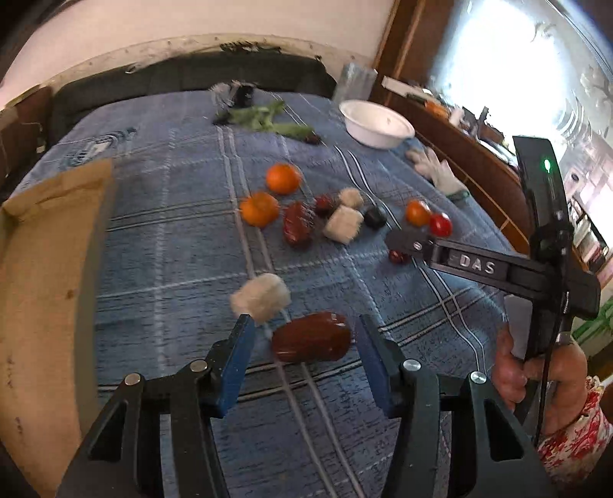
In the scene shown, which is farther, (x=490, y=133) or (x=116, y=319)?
(x=490, y=133)

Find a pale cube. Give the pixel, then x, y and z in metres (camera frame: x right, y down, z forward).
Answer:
(261, 299), at (-0.025, 0.024, 0.135)

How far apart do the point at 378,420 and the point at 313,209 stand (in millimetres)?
194

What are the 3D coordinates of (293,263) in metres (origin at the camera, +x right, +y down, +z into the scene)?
(-0.009, 0.004, 0.187)

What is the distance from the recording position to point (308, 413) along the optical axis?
0.379 feet

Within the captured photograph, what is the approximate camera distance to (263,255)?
0.608 ft

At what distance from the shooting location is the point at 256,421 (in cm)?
10.7

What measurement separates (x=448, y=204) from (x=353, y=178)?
0.477 ft

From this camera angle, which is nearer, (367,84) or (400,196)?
(400,196)

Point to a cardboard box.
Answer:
(41,276)

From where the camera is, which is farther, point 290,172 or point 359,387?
point 290,172

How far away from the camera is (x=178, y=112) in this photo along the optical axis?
0.37 metres

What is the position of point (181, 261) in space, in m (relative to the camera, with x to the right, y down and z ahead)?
(-0.095, 0.002, 0.164)

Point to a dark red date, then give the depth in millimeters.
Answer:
(311, 341), 123 millimeters

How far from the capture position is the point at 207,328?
0.449 feet

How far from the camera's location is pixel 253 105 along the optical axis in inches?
17.12

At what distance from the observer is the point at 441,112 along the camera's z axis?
0.67 meters

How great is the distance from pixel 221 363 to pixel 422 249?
149mm

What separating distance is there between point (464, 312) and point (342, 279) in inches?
5.12

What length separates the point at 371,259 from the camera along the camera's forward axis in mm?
208
